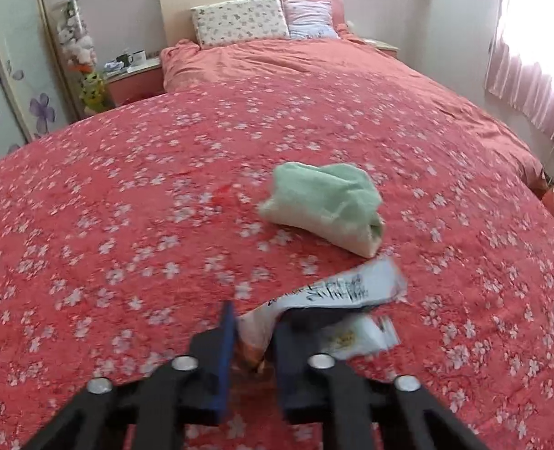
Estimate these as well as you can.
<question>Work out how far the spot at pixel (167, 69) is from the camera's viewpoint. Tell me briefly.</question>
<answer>From the lens, the spot at pixel (167, 69) is about 55.6 in away.</answer>
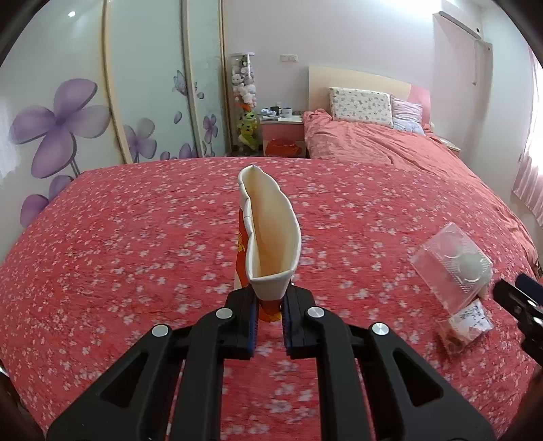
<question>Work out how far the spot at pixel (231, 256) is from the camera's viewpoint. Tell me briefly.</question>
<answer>From the lens, the spot at pixel (231, 256) is about 8.6 in away.</answer>
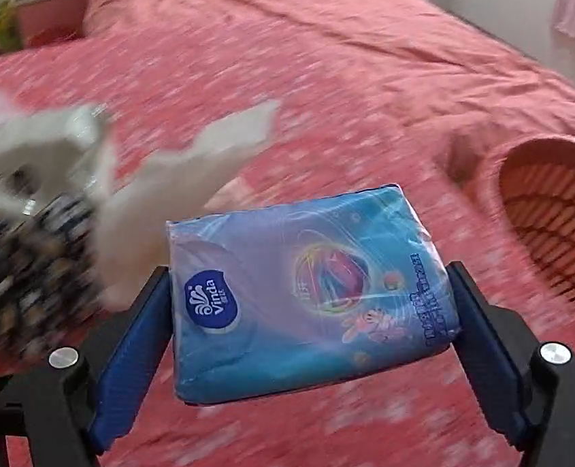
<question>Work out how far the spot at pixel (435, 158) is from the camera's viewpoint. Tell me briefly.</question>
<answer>From the lens, the spot at pixel (435, 158) is about 30.4 in away.</answer>
